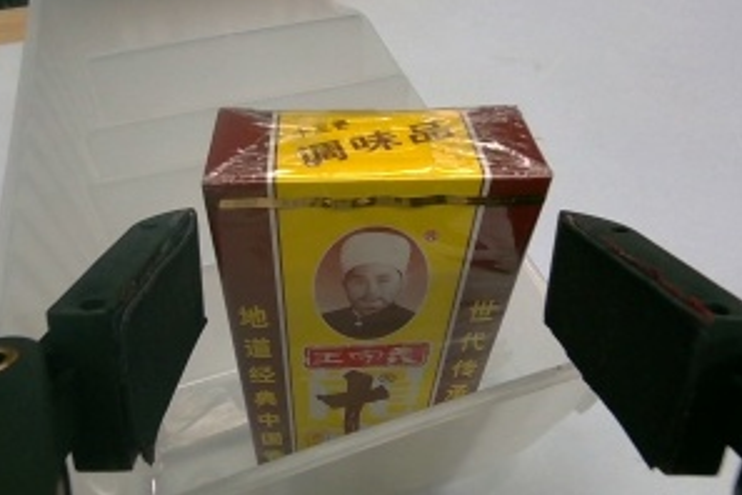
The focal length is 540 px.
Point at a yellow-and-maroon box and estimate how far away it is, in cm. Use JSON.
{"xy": [373, 206], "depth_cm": 9.5}
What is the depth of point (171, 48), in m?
0.234
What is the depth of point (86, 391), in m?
0.067
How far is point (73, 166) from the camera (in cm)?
18.4
